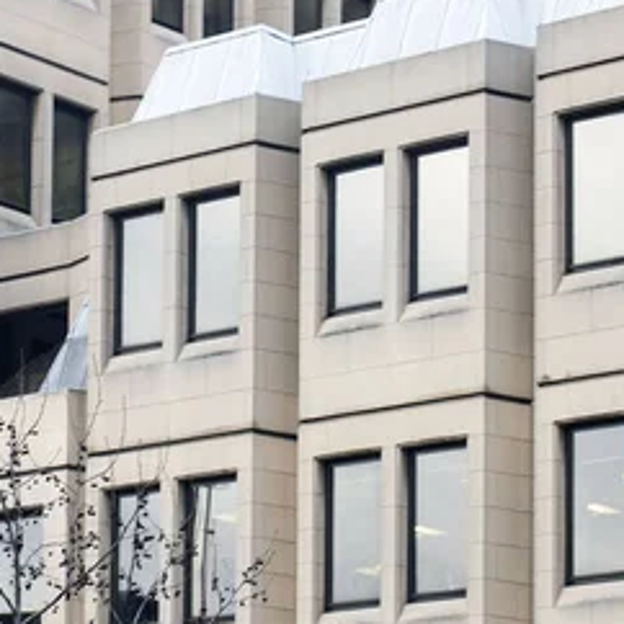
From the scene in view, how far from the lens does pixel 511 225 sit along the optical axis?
53.7m

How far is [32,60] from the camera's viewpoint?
66.6 m

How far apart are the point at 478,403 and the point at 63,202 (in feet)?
51.6

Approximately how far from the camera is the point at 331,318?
183 ft

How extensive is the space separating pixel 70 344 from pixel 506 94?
10774mm

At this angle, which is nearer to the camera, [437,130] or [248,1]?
[437,130]

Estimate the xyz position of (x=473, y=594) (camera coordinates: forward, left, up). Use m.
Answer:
(52.78, -2.22, -3.89)

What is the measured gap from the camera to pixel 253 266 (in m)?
56.4

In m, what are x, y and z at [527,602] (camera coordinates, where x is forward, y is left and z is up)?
(53.17, -2.98, -4.03)

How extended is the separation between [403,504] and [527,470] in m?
1.90

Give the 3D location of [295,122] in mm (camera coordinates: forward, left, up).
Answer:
(57167, 250, 2845)

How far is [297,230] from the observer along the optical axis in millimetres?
56699

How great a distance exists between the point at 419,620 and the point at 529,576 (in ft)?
5.53

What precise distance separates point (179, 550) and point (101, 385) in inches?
141

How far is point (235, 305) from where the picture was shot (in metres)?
56.8

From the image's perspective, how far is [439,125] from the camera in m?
54.2

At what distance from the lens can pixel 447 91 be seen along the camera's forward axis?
54136 millimetres

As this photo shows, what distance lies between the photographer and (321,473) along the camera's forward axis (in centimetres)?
5534

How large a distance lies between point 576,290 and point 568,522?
3.19m

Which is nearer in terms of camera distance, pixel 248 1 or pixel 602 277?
pixel 602 277

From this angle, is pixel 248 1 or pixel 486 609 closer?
pixel 486 609
